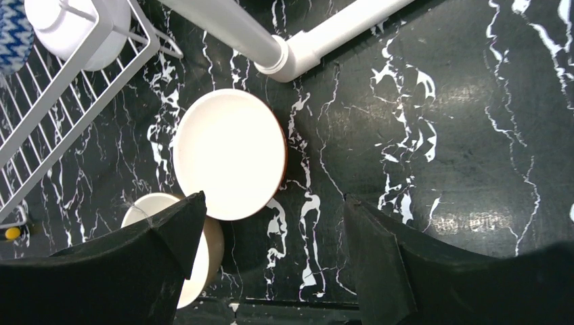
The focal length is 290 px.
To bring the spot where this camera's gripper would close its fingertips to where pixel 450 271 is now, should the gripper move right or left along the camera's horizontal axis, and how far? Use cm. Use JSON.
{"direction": "right", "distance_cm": 3.8}

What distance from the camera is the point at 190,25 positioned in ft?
1.118

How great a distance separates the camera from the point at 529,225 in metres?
0.228

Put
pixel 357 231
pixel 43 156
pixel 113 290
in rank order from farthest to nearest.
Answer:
pixel 43 156 > pixel 357 231 > pixel 113 290

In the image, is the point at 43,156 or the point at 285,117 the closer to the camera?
the point at 285,117

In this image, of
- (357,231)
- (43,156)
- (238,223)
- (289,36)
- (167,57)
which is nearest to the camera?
(357,231)

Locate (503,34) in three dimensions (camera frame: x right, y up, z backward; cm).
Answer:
(17.2, 10.4, -23.0)

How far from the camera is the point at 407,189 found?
260 mm

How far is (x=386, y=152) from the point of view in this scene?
0.873 ft

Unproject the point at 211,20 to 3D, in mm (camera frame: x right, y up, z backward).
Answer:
(-44, 84, -169)

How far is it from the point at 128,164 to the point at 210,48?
0.615 ft

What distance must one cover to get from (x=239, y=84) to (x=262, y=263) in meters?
0.195

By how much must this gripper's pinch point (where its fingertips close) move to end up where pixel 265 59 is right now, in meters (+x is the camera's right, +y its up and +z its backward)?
(-0.010, 0.102, -0.085)

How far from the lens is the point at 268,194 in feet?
0.840

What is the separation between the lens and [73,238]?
433 millimetres

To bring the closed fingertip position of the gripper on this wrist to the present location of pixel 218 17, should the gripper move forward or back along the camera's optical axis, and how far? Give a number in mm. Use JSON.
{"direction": "forward", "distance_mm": 21}

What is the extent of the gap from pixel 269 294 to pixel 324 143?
0.172 m

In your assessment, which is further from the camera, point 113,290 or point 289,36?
point 289,36

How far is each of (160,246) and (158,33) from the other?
329 mm

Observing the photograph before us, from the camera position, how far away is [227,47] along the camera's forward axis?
324 mm

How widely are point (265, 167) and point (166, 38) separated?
0.209m

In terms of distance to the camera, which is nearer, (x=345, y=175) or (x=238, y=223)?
(x=345, y=175)

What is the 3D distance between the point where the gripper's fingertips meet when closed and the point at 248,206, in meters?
0.122

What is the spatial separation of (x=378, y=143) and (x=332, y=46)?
0.316 feet

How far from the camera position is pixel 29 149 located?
46.1 centimetres

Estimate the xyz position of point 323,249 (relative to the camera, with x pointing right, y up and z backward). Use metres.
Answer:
(0.035, -0.083, -0.291)

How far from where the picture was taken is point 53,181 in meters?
0.445
